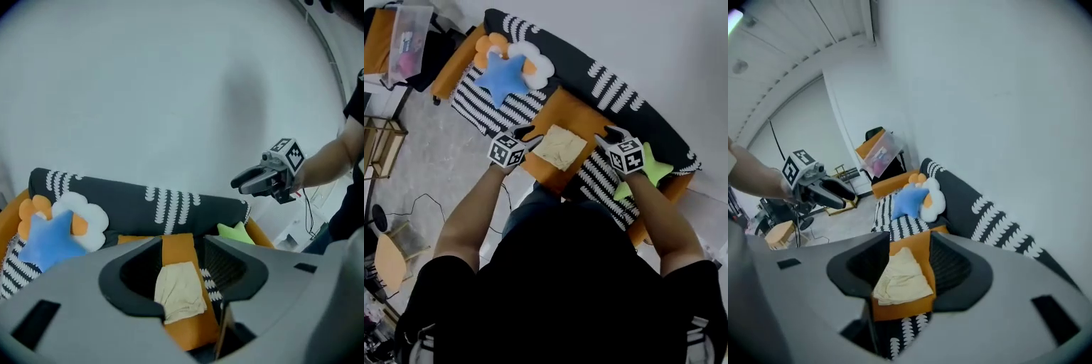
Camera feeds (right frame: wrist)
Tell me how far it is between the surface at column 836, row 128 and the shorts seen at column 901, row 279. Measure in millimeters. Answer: 2204
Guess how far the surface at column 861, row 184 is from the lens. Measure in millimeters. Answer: 2017
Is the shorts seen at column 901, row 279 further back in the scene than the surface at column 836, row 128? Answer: no
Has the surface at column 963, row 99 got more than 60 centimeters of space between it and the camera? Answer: no
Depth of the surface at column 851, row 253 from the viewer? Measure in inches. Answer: 2.0
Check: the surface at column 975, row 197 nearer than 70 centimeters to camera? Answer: yes
